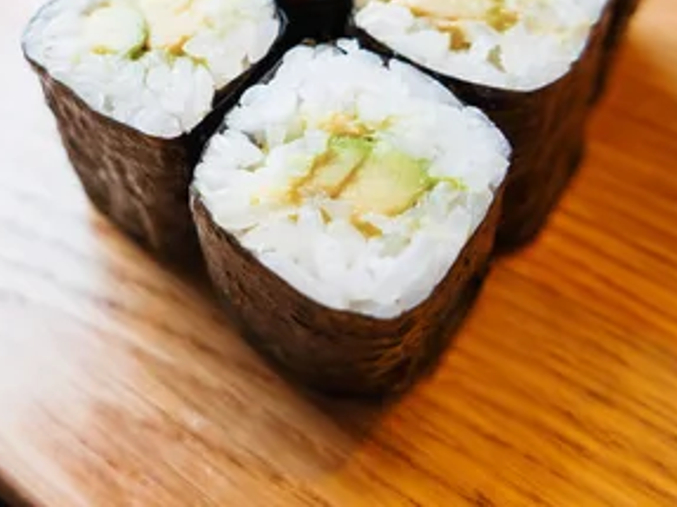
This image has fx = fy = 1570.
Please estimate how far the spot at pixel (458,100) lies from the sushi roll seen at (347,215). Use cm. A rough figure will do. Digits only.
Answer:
2
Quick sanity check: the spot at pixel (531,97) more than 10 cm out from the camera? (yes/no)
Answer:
Yes.
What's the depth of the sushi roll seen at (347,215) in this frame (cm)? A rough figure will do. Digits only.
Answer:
15
